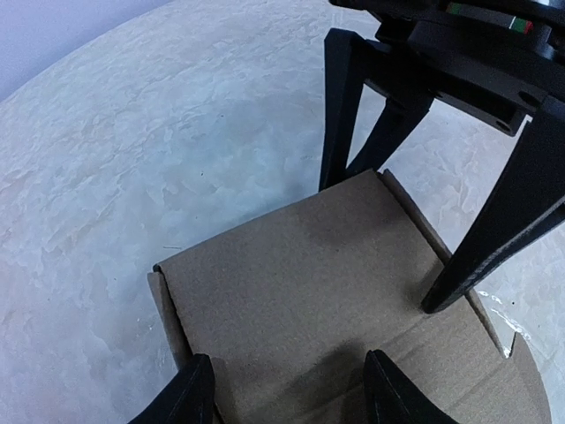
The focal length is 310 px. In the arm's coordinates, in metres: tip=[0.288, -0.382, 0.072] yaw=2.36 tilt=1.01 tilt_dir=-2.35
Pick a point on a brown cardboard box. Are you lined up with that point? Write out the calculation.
Brown cardboard box: pixel (316, 283)
Going straight down, the gripper lands at: (287, 367)
Error right in the picture ≈ 0.012 m
Error up in the picture ≈ 0.030 m
Picture right, in the arm's axes = (cos(yaw), sin(yaw)) = (cos(2.36), sin(2.36)) = (-0.710, 0.704)
Picture up, in the arm's axes = (-sin(yaw), cos(yaw)) = (-0.704, -0.710)
Move = error right × picture right + error up × picture up = 0.012 × (-0.710, 0.704) + 0.030 × (-0.704, -0.710) = (-0.030, -0.013) m
Target = tip + move = (0.288, -0.382) + (-0.030, -0.013) = (0.258, -0.395) m
Length of the move = √((-0.030)² + (-0.013)²) = 0.033 m
Lined up (within 0.02 m)? 0.033 ≥ 0.02, so no
